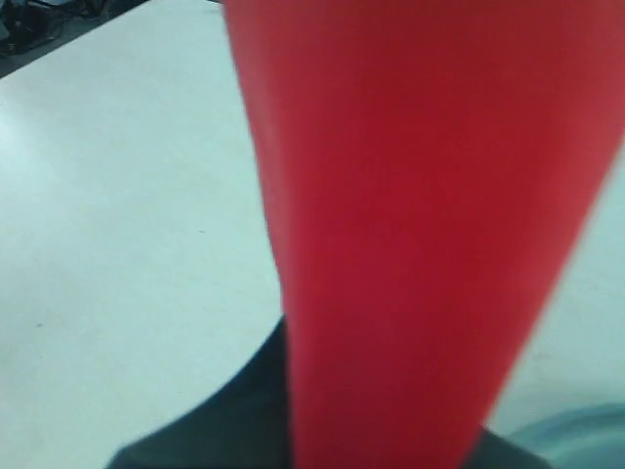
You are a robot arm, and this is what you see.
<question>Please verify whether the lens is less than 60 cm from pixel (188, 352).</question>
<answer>Yes</answer>
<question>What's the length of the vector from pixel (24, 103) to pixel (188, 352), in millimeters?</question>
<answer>451 mm</answer>
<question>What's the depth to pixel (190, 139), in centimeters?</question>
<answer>49.1 cm</answer>
